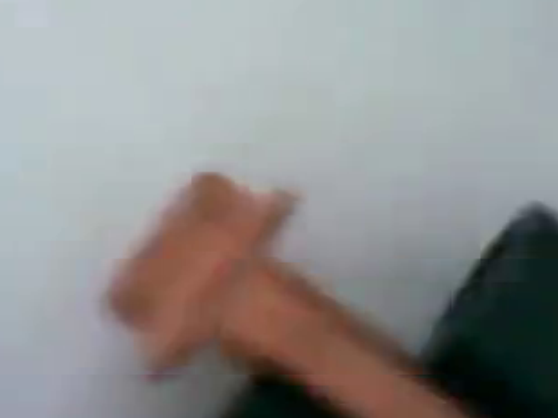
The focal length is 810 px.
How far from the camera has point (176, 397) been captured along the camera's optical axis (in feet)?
0.639

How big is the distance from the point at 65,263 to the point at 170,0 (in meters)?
0.064

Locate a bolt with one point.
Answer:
(396, 400)

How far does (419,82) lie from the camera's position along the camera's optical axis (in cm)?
19.0

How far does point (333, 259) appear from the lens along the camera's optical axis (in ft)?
0.635

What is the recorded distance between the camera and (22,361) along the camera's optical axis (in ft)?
0.622

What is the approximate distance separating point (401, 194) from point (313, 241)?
2.4 cm

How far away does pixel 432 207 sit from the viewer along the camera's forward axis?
7.65 inches

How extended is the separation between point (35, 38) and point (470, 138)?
10.2 cm

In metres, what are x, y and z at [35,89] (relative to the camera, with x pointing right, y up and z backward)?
(-0.054, 0.027, -0.181)

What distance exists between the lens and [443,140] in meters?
0.192

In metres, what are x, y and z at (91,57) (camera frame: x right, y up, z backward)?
(-0.042, 0.034, -0.182)

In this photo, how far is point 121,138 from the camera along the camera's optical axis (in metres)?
0.185

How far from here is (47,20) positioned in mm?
180

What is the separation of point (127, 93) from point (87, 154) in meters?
0.017
